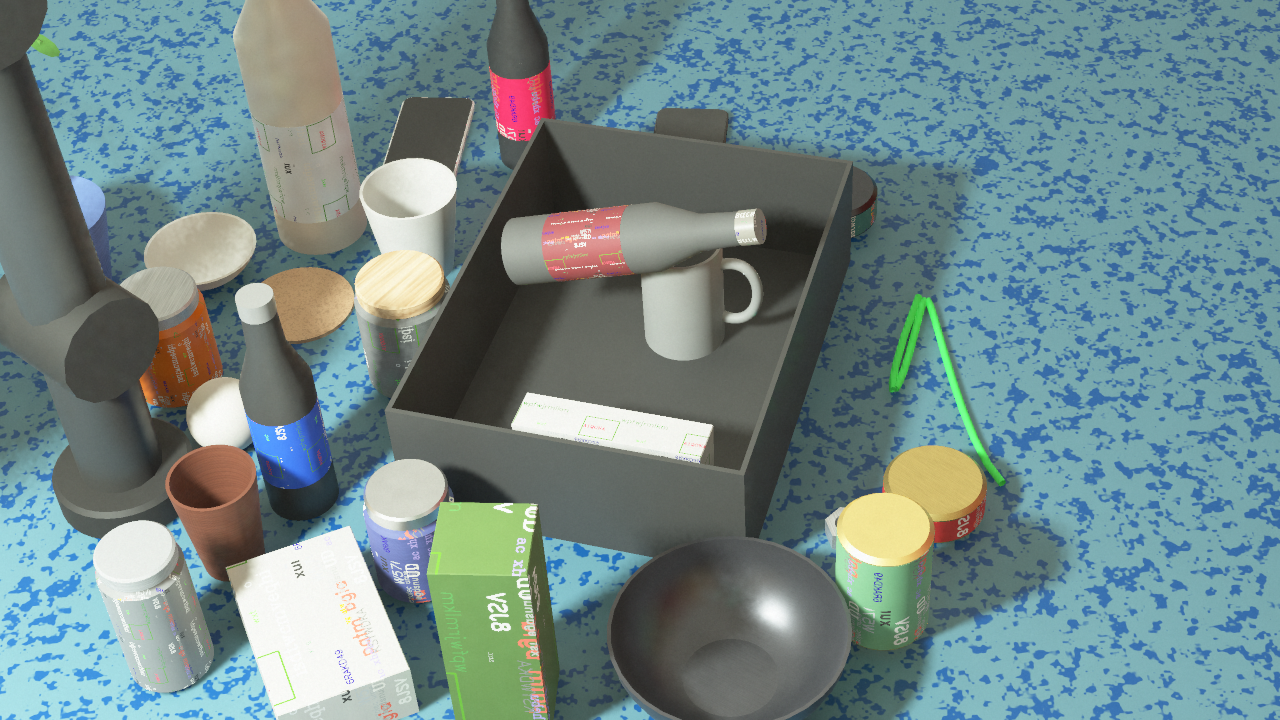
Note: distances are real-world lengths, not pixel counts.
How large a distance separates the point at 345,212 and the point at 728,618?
60.3 cm

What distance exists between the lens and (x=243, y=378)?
1.596m

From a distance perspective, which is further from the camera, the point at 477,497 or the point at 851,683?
the point at 477,497

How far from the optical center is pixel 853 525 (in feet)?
4.943

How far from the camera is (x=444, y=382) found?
172.3 centimetres

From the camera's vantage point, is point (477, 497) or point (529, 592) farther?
point (477, 497)

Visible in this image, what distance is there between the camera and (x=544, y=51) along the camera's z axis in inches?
76.07

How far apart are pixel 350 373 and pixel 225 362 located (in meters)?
0.120

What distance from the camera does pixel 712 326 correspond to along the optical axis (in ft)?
5.856

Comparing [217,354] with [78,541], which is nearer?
[78,541]

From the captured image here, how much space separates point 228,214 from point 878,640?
798 millimetres

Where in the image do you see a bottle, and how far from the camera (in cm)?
[619, 240], 168.6 cm

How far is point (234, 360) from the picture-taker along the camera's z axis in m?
1.836

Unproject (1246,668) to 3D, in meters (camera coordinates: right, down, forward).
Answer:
(0.466, 0.237, 1.527)

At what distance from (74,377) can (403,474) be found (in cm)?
26.5

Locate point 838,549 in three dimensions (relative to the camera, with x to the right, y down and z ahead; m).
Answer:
(0.151, 0.144, 1.512)

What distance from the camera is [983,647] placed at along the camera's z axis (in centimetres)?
155.4

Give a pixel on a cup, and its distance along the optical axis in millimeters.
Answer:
(413,198), 1908 millimeters

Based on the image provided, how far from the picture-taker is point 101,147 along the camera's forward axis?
208.2 cm
